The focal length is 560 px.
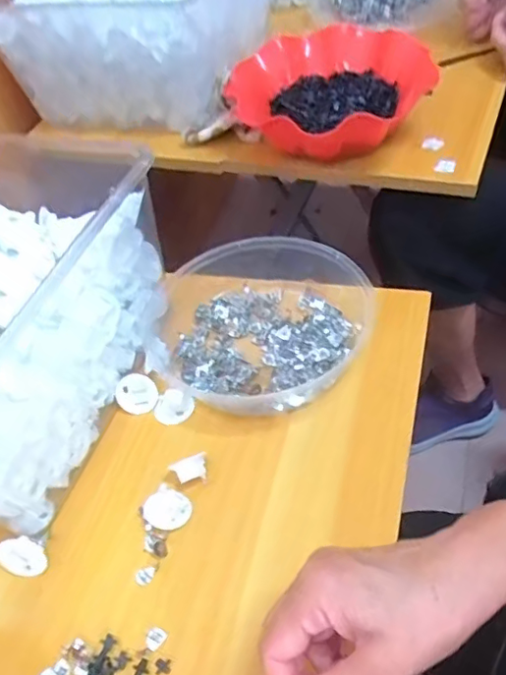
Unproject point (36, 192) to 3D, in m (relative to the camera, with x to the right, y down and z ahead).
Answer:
(-0.252, -0.161, 0.738)

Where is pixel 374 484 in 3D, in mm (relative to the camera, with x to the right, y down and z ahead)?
(88, 108, 385)

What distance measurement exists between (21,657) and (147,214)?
1.126 feet

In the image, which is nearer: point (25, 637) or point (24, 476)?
point (25, 637)

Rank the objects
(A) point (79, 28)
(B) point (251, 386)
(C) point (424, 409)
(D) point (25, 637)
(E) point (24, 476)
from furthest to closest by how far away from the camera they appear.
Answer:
(C) point (424, 409) → (A) point (79, 28) → (B) point (251, 386) → (E) point (24, 476) → (D) point (25, 637)

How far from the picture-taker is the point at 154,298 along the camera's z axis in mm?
511

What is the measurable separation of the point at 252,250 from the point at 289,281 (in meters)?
0.04

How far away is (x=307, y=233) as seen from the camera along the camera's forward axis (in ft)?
3.22

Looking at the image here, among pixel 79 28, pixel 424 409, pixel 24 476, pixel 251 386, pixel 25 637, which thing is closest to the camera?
pixel 25 637

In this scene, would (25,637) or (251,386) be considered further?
(251,386)

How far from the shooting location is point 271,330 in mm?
505

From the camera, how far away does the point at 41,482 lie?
1.320 ft

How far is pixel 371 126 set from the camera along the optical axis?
60.9 cm

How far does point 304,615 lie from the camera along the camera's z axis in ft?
0.80

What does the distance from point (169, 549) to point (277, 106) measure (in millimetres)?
551

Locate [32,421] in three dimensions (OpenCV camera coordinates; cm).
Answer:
(-15.2, 6.2, 40.3)

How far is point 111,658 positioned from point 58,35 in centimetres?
68.7

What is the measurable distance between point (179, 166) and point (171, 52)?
116mm

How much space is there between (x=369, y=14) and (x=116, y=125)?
1.418 feet

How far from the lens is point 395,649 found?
0.738 ft

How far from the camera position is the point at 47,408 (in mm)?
411

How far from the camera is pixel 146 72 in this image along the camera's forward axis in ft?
2.40

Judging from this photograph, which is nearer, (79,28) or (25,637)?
(25,637)
